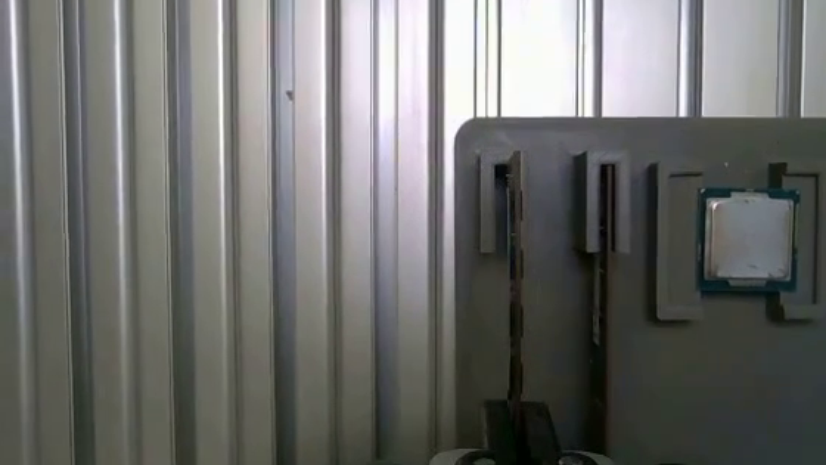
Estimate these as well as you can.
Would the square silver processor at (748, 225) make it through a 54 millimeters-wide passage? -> yes
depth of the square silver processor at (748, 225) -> 8 inches
